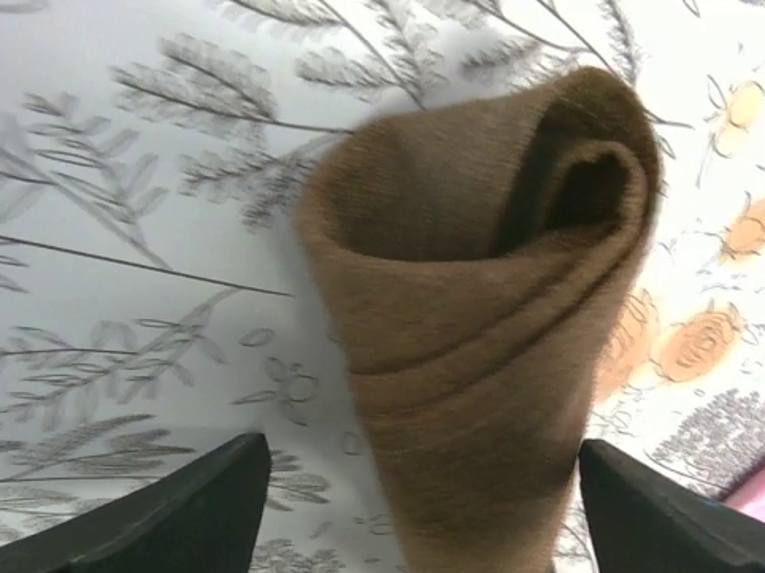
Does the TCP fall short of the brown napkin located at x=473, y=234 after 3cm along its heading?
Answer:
no
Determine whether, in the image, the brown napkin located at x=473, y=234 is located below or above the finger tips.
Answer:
above
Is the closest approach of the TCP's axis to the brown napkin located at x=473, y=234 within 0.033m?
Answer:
no
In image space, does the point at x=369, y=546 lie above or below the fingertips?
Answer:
below
